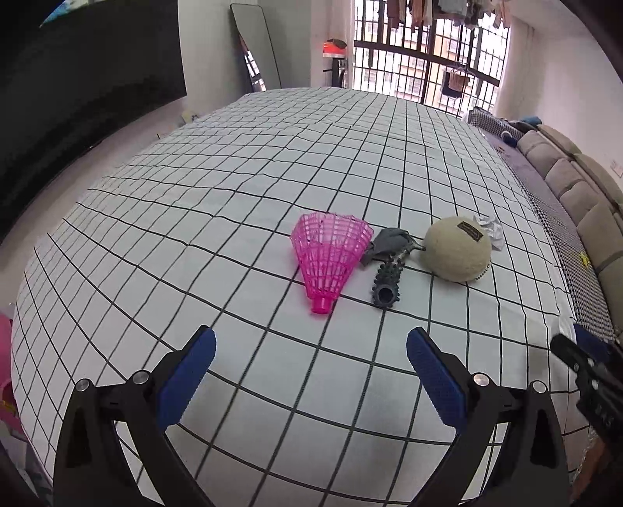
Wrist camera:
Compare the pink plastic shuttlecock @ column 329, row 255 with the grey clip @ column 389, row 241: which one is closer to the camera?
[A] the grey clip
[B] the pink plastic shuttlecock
B
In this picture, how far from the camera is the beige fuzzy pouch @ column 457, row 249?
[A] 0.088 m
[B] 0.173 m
B
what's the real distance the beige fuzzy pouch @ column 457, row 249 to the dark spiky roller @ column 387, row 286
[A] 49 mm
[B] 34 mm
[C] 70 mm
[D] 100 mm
C
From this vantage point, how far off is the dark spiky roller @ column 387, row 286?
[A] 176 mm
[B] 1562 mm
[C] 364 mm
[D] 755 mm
A
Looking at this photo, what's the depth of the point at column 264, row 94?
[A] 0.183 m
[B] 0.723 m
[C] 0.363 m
B
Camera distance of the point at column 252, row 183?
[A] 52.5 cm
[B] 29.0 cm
B
